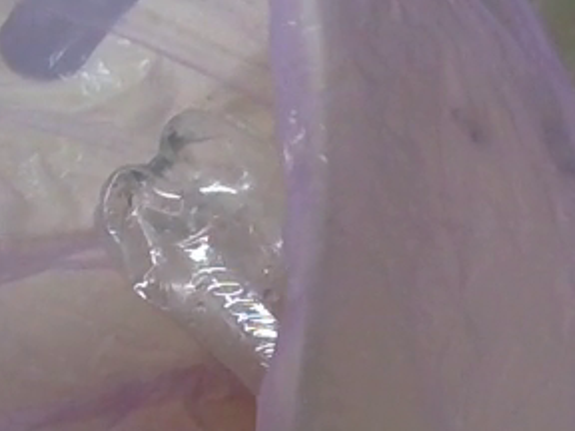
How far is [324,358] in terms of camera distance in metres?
0.083

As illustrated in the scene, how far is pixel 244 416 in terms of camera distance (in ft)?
1.201

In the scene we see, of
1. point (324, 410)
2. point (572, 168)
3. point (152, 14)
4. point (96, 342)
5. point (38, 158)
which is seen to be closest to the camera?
point (324, 410)

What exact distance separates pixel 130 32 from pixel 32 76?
0.038 m

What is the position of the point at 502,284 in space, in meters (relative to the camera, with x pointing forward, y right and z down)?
(0.103, 0.029, 0.009)

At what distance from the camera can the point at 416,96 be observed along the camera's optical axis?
103mm

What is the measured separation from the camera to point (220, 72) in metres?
0.290

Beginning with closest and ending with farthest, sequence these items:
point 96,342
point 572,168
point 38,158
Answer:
point 572,168
point 38,158
point 96,342

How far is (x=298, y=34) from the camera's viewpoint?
0.319 feet

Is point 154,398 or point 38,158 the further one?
point 154,398

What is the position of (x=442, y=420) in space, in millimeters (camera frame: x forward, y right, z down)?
(90, 19, 25)

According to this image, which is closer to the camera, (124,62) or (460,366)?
(460,366)

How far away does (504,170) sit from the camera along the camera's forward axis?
4.45 inches

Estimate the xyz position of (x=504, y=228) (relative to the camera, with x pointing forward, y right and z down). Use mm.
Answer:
(107, 31, 2)

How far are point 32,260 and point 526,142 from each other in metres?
0.231

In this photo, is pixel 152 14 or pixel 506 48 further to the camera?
pixel 152 14

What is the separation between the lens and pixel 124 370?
0.334 metres

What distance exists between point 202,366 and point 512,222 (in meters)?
0.264

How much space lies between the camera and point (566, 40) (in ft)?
1.417

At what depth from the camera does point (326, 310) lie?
8.4 cm

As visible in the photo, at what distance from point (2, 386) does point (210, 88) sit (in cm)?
13.5

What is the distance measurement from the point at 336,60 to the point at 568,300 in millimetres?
51
